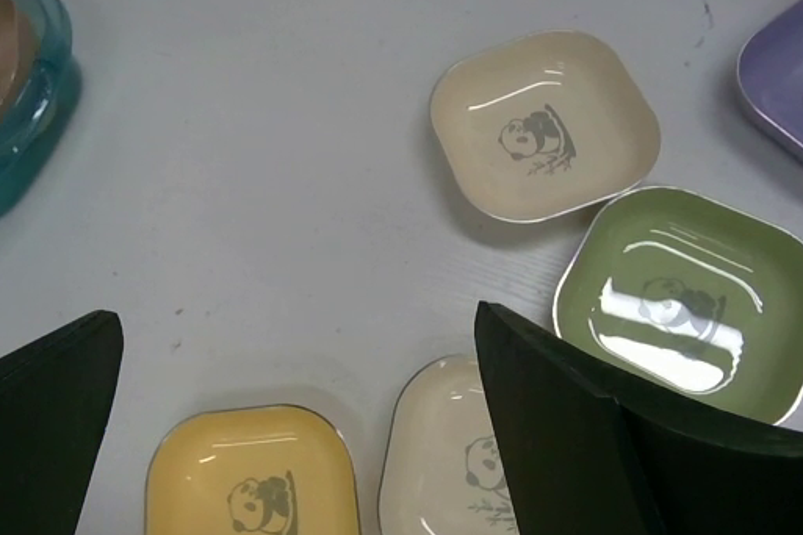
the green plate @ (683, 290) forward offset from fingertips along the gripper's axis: 6in.
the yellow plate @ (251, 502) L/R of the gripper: Left.
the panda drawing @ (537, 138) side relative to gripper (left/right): Right.
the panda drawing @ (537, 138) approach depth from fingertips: 11in.
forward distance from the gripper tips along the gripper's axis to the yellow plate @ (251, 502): 2in.
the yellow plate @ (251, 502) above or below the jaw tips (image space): Below.
